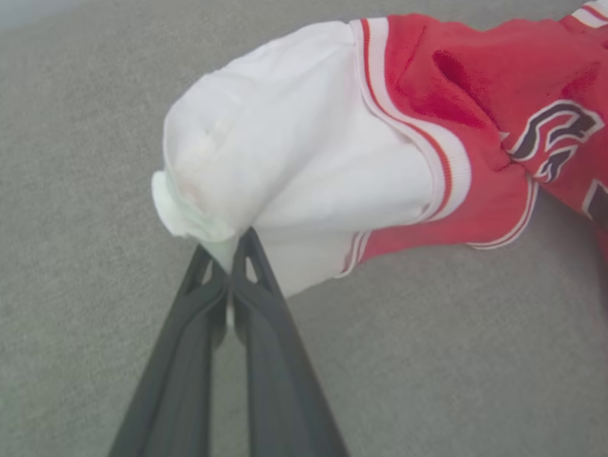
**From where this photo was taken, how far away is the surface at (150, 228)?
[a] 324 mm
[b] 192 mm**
[b] 192 mm

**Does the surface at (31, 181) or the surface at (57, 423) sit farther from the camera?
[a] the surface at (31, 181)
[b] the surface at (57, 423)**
[a] the surface at (31, 181)

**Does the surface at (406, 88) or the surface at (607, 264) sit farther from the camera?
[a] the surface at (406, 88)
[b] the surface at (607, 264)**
[b] the surface at (607, 264)

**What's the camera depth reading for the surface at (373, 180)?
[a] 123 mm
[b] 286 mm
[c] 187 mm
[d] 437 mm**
[a] 123 mm

